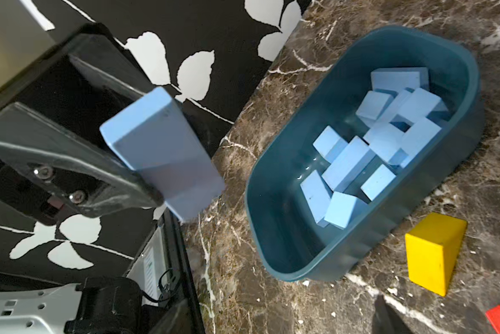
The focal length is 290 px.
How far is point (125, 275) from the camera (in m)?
0.70
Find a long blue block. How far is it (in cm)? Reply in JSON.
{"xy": [149, 136], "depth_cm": 11.2}
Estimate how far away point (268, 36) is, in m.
0.65
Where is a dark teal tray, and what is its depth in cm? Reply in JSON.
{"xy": [303, 249], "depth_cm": 32.6}
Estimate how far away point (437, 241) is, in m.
0.21
